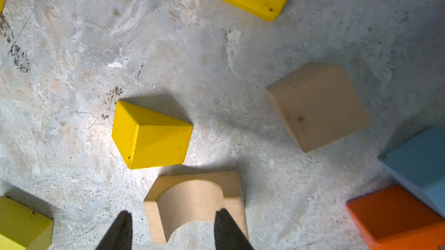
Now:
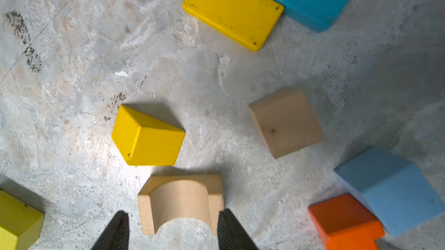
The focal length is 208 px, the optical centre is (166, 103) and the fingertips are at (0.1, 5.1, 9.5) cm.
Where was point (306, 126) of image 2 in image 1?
[343, 109]
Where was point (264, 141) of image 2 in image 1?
[289, 129]
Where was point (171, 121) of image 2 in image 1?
[175, 114]
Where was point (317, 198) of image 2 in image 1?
[357, 192]
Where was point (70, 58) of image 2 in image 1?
[58, 52]
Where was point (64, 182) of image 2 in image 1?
[69, 187]
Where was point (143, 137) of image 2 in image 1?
[143, 137]
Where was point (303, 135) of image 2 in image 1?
[339, 121]
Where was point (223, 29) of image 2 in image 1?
out of view
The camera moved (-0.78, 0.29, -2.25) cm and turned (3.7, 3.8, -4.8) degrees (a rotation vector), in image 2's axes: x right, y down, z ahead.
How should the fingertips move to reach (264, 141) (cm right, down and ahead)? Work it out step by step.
Same point in image 1: (289, 129)
Lens distortion: small, but non-square pixels can throw off triangulation
Depth by eye ~ 12.6 cm
Right of the camera ~ 6.0 cm
Down from the camera ~ 2.1 cm
From the fingertips = (right, down, depth) - fingertips = (6.0, 2.1, 12.6) - (0.1, 5.1, 9.5) = (5.9, -3.0, 3.1) cm
Between the fingers? no
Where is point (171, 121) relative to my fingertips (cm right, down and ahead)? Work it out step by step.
Same point in image 1: (175, 114)
Lens distortion: small
Without the rotation = (175, 114) rotated by (-3.7, -3.8, 4.8) degrees = (160, 128)
Parallax in x = 160 - 171 = -11 px
Pixels from centre = 160 - 166 = -6 px
Depth = (focal length * move right - pixels from centre * move ahead) / parallax = (208 * (-0.78) - (-6) * (-2.25)) / (-11) = (-162.24 - 13.5) / (-11) = -175.74 / (-11) = 16.0 cm
Right of the camera = (x - centre x) * depth / focal length = (171 - 166) * 16.0 / 208 = 0.4 cm
Down from the camera = (y - centre y) * depth / focal length = (121 - 103) * 16.0 / 208 = 1.4 cm
From the fingertips = (right, down, depth) - fingertips = (0.4, 1.4, 16.0) - (0.1, 5.1, 9.5) = (0.3, -3.7, 6.5) cm
Between the fingers? no
